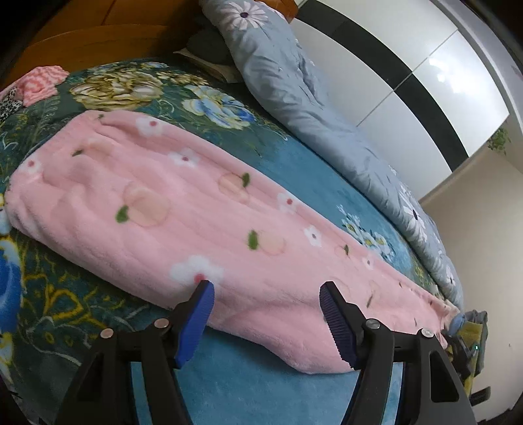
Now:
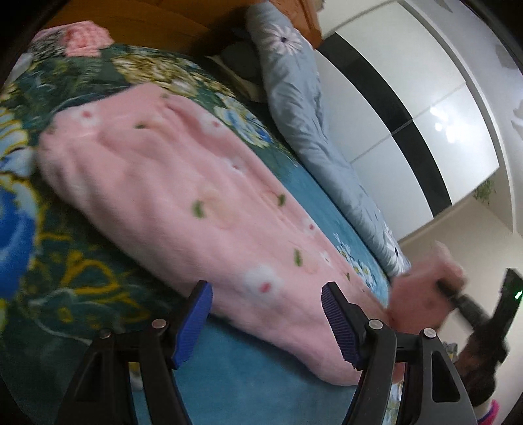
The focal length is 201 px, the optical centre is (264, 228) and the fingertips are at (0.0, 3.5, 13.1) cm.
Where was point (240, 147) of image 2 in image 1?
[187, 138]
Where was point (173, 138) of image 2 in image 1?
[106, 154]
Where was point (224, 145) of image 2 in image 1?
[168, 141]
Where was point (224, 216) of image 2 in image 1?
[153, 214]
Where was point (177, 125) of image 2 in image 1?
[116, 138]
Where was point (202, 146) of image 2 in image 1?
[146, 149]
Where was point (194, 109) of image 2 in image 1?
[130, 117]
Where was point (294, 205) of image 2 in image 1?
[262, 182]
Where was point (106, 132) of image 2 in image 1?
[44, 172]
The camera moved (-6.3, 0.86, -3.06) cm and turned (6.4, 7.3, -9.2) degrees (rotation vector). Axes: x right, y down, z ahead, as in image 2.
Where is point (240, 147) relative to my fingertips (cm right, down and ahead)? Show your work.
Match in image 1: (187, 138)
Lens distortion: too large to triangulate
Depth by eye ≈ 22.5 cm
Right of the camera ≈ -2.8 cm
Down from the camera ≈ -9.7 cm
From the fingertips = (right, down, depth) - fingertips = (-2.8, -9.7, 22.5) - (0.0, 3.5, 13.1) = (-2.8, -13.2, 9.4) cm
Between the fingers? no
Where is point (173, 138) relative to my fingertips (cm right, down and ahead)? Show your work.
Match in image 1: (106, 154)
Lens distortion: too large to triangulate
Depth by eye ≈ 15.0 cm
Right of the camera ≈ -8.0 cm
Down from the camera ≈ -7.9 cm
From the fingertips = (right, down, depth) - fingertips = (-8.0, -7.9, 15.0) - (0.0, 3.5, 13.1) = (-8.0, -11.4, 1.9) cm
Between the fingers? no
